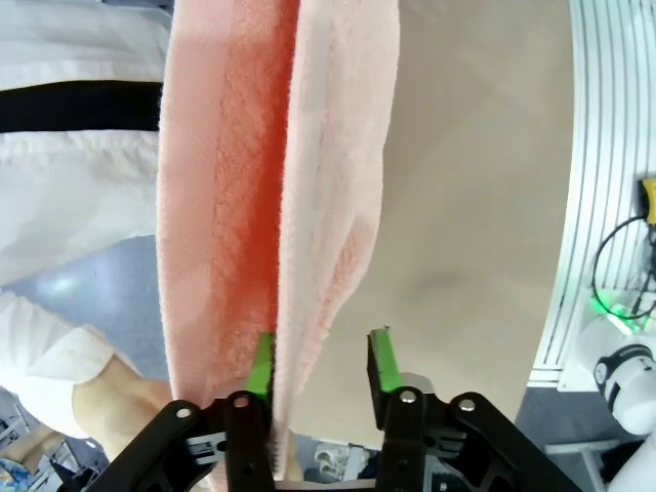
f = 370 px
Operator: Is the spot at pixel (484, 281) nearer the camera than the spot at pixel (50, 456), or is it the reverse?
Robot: The spot at pixel (484, 281)
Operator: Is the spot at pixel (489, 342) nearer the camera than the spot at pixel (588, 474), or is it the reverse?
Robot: The spot at pixel (489, 342)
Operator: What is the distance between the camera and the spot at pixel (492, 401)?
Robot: 55.7 centimeters
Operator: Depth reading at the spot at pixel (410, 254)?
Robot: 51.9 centimeters
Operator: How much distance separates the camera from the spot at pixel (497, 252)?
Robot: 48.8 centimeters
